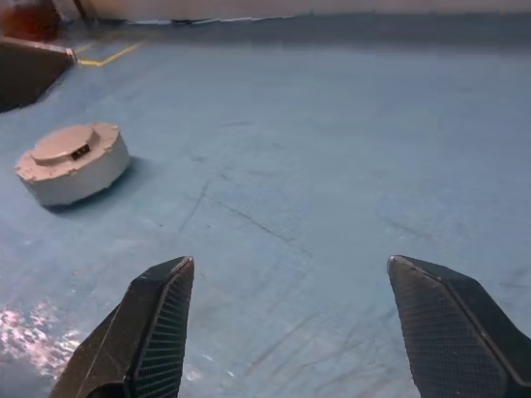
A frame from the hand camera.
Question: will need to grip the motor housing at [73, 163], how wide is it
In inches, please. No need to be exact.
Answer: 3 in

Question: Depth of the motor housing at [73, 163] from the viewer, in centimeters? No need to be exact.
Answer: 31 cm

